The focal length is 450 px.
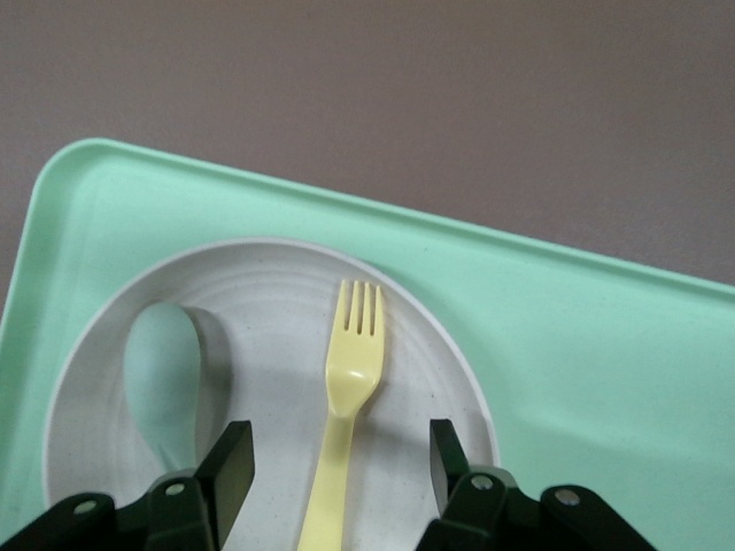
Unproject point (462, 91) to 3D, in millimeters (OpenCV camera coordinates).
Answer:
(42, -85, 203)

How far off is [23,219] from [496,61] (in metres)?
0.252

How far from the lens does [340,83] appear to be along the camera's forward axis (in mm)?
211

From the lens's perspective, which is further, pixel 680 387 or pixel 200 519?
pixel 680 387

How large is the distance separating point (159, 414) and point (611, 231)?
0.692ft

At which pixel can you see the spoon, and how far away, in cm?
[161,373], 18.9 cm

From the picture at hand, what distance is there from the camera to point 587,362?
19.1 cm

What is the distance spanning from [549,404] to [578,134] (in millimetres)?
120

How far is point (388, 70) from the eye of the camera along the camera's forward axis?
208 millimetres

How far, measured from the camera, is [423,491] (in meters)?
0.197

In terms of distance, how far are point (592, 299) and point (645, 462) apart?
72 mm

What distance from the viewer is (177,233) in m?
0.219

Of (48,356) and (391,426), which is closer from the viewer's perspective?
(391,426)

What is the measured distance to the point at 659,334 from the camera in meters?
0.188

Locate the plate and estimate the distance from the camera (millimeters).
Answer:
(264, 299), 207 millimeters

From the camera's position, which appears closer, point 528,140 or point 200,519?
point 200,519

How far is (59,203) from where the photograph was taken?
0.730ft

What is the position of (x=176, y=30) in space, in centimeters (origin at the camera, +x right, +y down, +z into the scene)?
(-9.8, -12.5, 22.3)

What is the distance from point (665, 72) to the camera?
0.628 feet
